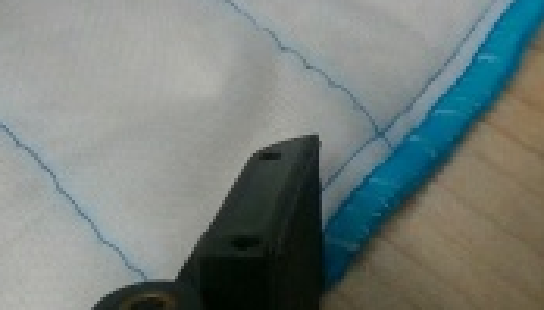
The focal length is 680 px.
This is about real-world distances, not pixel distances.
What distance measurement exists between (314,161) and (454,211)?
0.032 m

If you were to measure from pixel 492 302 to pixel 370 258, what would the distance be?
21 millimetres

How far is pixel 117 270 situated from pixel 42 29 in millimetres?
56

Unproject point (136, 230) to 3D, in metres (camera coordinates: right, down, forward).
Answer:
(-0.022, 0.013, 0.118)

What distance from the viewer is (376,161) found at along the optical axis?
118 mm

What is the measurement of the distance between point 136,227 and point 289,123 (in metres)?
0.032

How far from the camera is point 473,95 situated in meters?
0.121

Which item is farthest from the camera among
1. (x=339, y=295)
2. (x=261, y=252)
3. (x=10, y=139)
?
(x=10, y=139)

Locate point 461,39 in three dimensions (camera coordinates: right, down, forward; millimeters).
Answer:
(37, -22, 128)

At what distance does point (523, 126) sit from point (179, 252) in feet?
0.208

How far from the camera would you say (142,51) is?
0.137m

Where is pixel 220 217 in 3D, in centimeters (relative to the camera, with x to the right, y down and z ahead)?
(-0.6, 0.7, 8.0)

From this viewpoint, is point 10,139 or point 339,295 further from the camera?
point 10,139

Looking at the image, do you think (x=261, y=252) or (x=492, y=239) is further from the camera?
(x=492, y=239)

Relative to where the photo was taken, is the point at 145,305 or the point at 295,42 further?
the point at 295,42

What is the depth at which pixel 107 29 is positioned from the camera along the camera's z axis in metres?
0.141

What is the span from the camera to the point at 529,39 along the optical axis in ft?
0.414

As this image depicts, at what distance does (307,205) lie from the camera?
0.291ft

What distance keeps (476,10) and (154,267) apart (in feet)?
0.253

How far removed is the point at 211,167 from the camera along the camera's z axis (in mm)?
122

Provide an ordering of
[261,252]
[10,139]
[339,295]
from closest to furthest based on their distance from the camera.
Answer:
1. [261,252]
2. [339,295]
3. [10,139]

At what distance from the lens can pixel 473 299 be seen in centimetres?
10.3

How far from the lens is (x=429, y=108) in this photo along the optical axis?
0.398 ft
